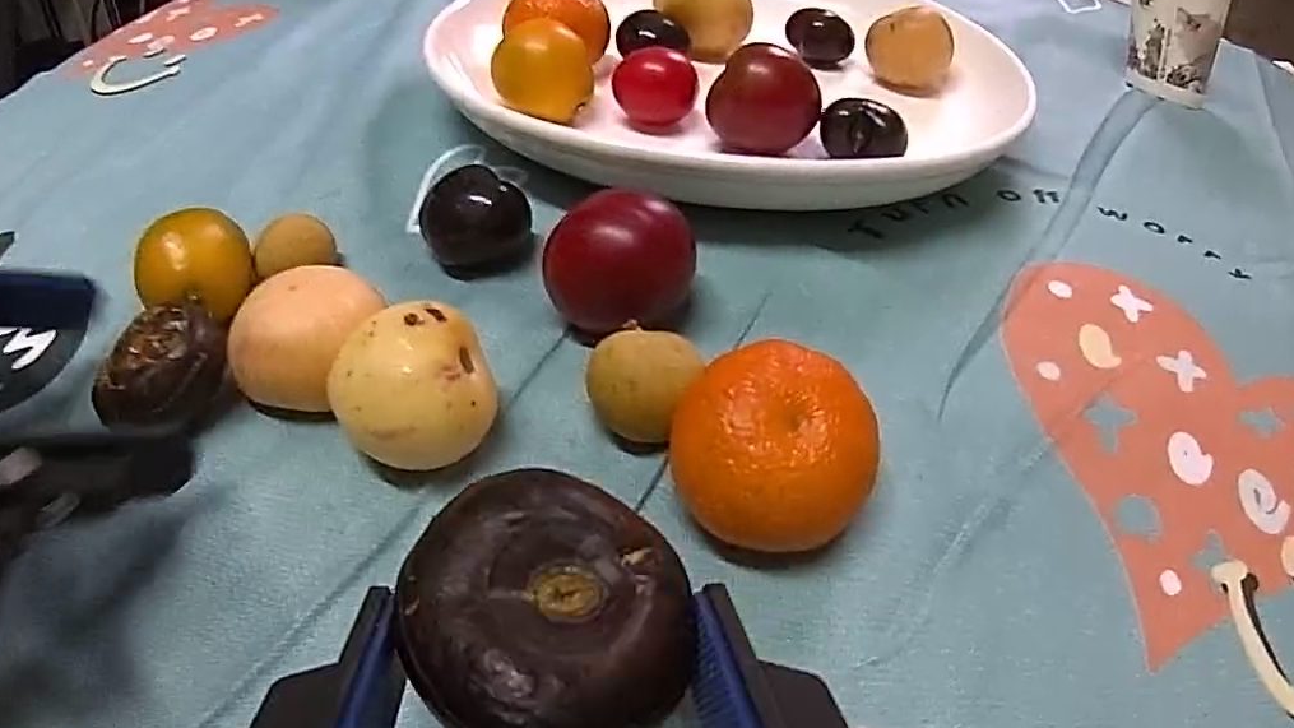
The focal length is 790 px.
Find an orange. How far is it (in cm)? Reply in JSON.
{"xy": [775, 446], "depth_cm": 14.7}
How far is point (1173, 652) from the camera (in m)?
0.13
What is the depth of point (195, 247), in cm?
21.1
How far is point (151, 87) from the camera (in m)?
0.38
